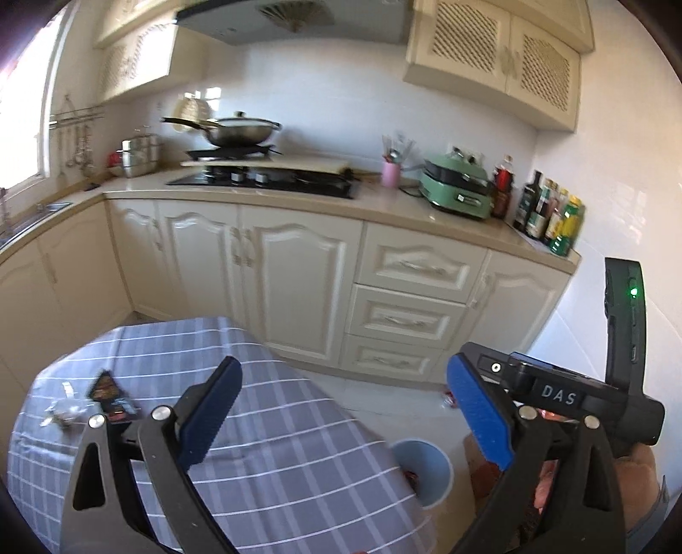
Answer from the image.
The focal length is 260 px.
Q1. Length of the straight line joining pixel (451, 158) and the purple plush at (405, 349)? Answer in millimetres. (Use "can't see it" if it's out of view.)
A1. can't see it

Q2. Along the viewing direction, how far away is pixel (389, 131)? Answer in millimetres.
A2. 1068

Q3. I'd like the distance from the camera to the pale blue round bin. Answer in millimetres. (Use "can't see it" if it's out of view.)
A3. 671

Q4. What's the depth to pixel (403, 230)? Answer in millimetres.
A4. 746

